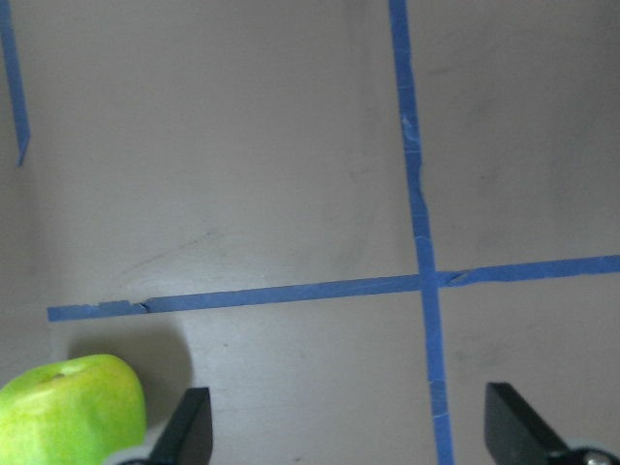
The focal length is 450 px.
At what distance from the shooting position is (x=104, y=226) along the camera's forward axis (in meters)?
0.289

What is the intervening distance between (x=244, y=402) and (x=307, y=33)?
23.1 cm

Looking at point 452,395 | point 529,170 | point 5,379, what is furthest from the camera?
point 5,379

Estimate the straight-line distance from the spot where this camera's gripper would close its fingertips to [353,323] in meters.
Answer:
0.117

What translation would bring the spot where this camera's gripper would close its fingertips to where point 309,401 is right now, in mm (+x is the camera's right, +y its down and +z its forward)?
(-13, 50, 126)

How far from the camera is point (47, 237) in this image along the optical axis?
295 millimetres

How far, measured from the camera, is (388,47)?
0.256 metres

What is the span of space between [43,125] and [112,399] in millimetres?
176

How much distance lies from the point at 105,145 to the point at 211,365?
15.5cm

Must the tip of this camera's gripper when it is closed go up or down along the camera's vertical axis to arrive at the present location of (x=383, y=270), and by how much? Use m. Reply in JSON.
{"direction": "up", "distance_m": 0.035}

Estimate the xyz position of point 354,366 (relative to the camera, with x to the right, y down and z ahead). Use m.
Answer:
(0.026, 0.083, 0.279)

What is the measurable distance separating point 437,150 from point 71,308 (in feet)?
0.836

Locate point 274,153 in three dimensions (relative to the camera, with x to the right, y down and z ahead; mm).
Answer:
(-22, -47, 271)

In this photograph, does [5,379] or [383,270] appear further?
[5,379]

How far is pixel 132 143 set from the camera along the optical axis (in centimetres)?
28.1

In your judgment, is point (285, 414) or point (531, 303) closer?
point (531, 303)

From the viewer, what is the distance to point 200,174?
0.911 ft

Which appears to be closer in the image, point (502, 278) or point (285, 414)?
point (502, 278)

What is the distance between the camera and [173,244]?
28.5cm

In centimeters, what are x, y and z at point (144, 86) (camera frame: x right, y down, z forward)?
(-10.2, -8.9, 27.6)

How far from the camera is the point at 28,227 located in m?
0.296

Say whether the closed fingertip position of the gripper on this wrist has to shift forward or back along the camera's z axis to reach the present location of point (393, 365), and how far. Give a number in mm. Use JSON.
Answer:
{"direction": "forward", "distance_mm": 116}

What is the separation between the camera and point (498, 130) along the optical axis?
25.4cm

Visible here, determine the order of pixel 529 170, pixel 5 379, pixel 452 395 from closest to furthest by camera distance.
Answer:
pixel 529 170, pixel 452 395, pixel 5 379

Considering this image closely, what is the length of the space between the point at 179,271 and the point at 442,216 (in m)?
0.165

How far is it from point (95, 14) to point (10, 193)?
0.128m

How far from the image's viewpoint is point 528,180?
255mm
